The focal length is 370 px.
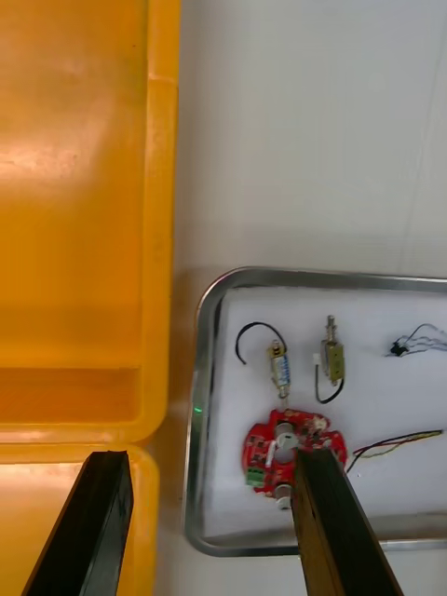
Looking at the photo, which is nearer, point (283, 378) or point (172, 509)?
point (283, 378)

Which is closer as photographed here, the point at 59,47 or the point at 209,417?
the point at 59,47

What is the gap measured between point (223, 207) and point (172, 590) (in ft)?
1.21

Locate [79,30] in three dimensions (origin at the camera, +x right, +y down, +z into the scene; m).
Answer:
(-0.087, -0.167, 0.233)

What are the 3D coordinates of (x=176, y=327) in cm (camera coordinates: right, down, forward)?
(-3.0, 3.0, 29.1)

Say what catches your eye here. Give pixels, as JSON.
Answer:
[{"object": "board", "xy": [293, 446]}]

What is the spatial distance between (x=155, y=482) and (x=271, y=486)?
0.13 metres

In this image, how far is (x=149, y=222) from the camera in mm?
203

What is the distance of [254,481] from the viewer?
0.31m

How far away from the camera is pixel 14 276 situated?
0.871 feet

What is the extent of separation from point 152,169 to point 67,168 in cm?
9.1

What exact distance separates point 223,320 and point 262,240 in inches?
2.73

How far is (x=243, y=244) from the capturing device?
0.28 metres

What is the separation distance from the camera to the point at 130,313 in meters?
0.28

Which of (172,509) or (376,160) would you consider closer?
(376,160)

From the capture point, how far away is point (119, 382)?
27.6 cm

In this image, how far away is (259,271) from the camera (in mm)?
258

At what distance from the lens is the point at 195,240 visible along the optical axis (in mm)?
276
